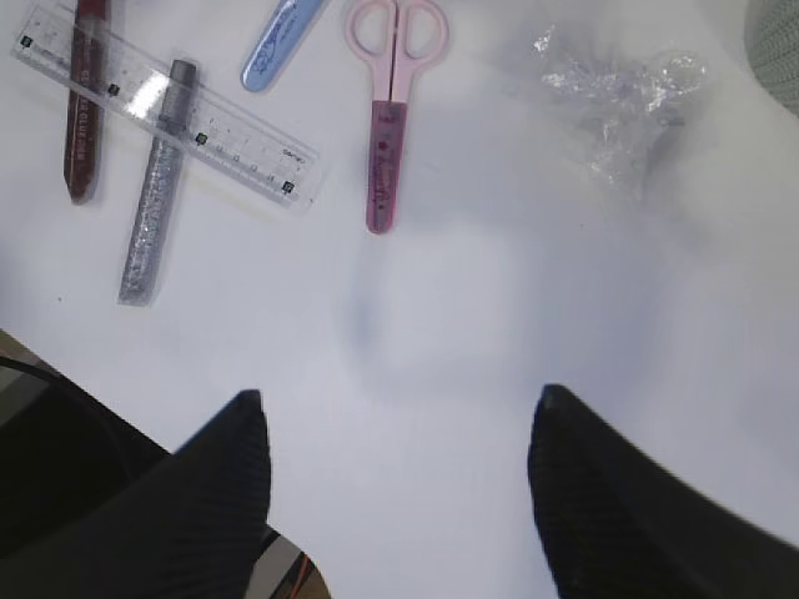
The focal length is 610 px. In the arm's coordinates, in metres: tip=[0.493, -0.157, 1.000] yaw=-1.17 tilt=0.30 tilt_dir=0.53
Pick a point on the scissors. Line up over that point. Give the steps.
Scissors: pixel (392, 65)
Going straight down, the gripper lands at: (404, 275)
Offset right in the picture ≈ -0.007 m
Offset up in the picture ≈ 0.111 m
Picture right, in the arm's axes = (cos(yaw), sin(yaw)) = (cos(-1.17), sin(-1.17)) = (0.390, -0.921)
Picture up, in the arm's axes = (-sin(yaw), cos(yaw)) = (0.921, 0.390)
Move = offset right × picture right + offset up × picture up = -0.007 × (0.390, -0.921) + 0.111 × (0.921, 0.390) = (0.100, 0.050) m
Goal = tip + move = (0.493, -0.157) + (0.100, 0.050) = (0.593, -0.107) m
Length of the move = √(0.100² + 0.050²) = 0.112 m
Lined up already (within 0.02 m)? 0.112 ≥ 0.02, so no
